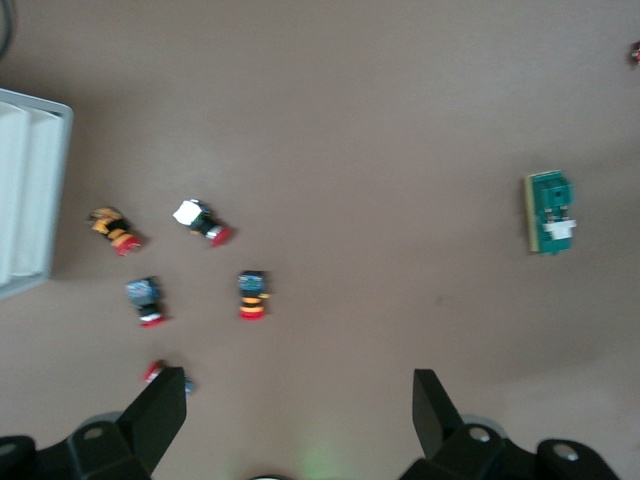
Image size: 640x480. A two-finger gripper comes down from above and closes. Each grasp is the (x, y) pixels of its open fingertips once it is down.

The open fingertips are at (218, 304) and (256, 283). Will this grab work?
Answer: No

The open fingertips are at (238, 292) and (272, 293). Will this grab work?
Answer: Yes

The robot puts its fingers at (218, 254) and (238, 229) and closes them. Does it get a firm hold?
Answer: No

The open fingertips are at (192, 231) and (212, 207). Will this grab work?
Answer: Yes

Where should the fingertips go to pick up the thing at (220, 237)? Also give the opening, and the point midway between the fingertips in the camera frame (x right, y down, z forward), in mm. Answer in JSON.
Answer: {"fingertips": [[194, 234], [215, 209]], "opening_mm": 53, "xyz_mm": [-185, -35, 608]}

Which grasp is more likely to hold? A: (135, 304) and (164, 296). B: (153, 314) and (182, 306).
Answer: A

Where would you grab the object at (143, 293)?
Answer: [[128, 300], [169, 300]]

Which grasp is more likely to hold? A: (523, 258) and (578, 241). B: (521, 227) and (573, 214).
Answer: B

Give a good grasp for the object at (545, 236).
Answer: [[519, 218], [575, 218]]

